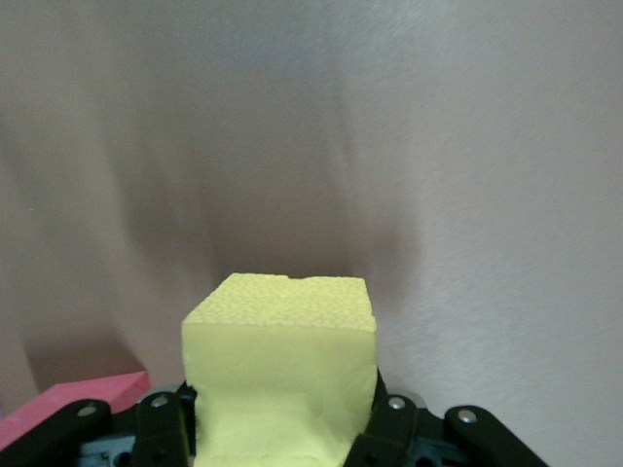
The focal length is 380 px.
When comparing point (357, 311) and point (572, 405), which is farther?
point (572, 405)

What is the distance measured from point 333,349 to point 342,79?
12.2 cm

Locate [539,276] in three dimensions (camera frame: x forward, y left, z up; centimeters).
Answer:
(17.3, -10.4, -1.8)

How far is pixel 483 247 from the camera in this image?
0.573 feet

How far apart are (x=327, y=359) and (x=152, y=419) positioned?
0.051 m

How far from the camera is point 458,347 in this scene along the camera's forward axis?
0.183m

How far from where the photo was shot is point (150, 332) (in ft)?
0.671

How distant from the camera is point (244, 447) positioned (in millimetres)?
116

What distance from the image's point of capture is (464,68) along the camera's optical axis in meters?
0.164

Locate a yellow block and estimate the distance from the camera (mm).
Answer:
(280,375), 113 mm

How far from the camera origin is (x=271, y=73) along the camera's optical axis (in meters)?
0.175

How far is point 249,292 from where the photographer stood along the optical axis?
0.140 m

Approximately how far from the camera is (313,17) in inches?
6.66

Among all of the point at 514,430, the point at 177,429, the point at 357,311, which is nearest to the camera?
the point at 177,429

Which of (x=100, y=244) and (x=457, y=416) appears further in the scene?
(x=100, y=244)

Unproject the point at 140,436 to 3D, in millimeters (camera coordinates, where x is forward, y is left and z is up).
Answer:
(91, 42, -48)

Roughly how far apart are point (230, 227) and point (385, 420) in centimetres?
11.9

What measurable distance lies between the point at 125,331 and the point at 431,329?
0.163 meters
